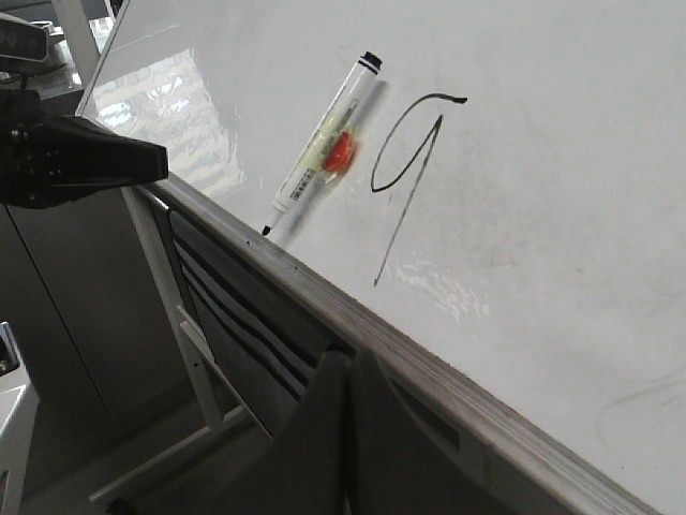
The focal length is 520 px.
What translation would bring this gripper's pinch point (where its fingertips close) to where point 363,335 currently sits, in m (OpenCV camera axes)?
(0.009, 0.019, 0.180)

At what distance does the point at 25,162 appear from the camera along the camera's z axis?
322 millimetres

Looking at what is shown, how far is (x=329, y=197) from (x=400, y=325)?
0.362 ft

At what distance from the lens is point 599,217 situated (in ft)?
0.76

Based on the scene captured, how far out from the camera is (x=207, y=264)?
1.646 feet

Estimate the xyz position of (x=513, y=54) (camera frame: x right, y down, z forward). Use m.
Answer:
(0.090, -0.104, 0.286)

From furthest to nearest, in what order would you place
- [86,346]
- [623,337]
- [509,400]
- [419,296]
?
1. [86,346]
2. [419,296]
3. [509,400]
4. [623,337]

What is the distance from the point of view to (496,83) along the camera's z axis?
289 mm

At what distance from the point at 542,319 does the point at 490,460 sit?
0.221 feet

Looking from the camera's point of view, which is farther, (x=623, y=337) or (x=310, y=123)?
(x=310, y=123)

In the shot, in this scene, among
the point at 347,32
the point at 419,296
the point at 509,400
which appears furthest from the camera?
the point at 347,32

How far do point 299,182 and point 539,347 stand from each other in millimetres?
195

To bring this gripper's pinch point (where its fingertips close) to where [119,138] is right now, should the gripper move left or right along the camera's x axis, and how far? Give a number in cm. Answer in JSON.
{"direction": "left", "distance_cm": 14.6}

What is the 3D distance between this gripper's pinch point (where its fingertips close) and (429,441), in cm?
4.2

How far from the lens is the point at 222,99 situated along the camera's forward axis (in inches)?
19.61

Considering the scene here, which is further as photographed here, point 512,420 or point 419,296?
point 419,296

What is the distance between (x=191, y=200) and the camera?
49.5 centimetres

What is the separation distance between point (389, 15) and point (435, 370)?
0.24 meters

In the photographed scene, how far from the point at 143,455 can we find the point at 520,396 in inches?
49.23

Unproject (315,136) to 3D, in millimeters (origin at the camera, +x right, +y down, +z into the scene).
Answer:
(-21, -74, 353)

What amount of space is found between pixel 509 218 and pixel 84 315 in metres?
1.16

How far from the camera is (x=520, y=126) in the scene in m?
0.27

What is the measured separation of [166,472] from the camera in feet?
4.05

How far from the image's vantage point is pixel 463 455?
0.25m

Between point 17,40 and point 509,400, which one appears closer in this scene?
point 509,400

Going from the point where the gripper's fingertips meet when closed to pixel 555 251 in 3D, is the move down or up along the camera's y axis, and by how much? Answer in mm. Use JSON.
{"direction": "up", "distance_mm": 29}

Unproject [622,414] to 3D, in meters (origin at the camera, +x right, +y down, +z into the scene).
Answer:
(0.107, 0.066, 0.207)
